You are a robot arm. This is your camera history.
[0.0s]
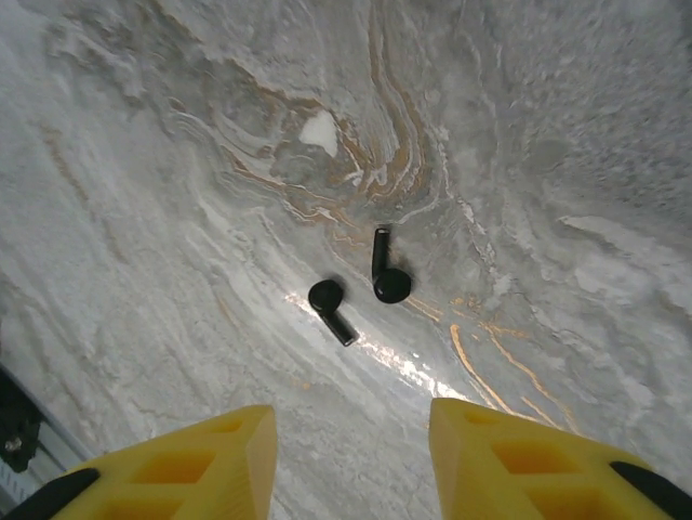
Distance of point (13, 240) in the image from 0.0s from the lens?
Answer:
33.3 cm
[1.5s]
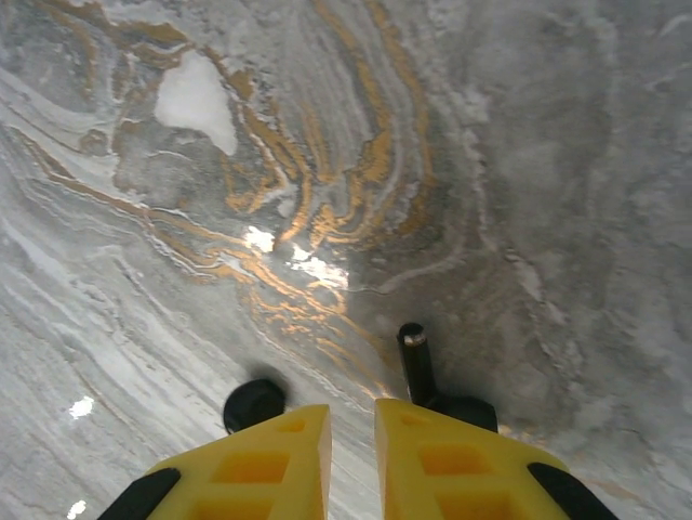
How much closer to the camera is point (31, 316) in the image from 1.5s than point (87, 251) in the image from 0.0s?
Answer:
14.9 cm
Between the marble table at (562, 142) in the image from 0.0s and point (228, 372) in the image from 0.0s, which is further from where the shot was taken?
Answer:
Point (228, 372) in the image from 0.0s
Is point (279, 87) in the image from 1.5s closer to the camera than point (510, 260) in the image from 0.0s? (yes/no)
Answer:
Yes
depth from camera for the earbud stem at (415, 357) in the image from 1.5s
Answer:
9.1 cm
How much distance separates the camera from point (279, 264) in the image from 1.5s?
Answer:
9.8 cm
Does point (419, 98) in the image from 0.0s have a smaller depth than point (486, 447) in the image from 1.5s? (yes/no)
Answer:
No
